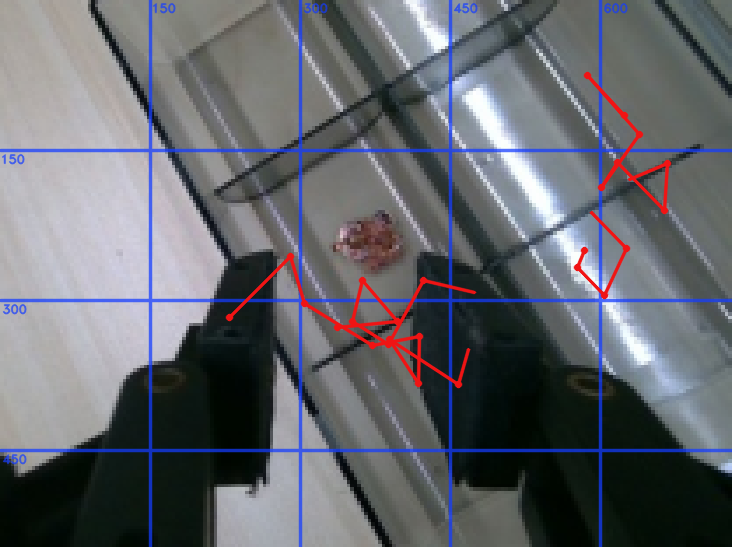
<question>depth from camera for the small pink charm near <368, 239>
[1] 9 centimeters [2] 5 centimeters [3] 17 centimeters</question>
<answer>3</answer>
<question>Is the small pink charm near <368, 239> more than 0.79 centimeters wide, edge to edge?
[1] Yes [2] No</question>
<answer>1</answer>
